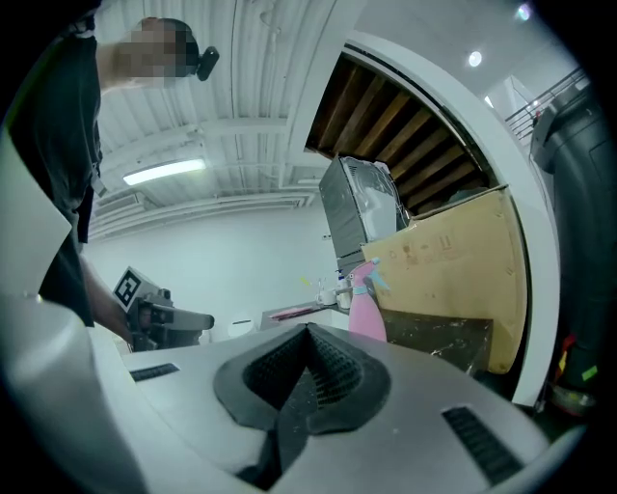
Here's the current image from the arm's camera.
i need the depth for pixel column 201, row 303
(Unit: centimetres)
209.8 cm
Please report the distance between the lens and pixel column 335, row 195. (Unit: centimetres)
123.9 cm
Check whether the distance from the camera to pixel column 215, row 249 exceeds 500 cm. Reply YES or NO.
NO
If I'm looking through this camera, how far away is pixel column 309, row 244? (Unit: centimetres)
291.0 cm
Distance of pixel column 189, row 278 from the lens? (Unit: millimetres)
2130 mm
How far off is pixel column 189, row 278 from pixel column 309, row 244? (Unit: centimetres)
234.7 cm
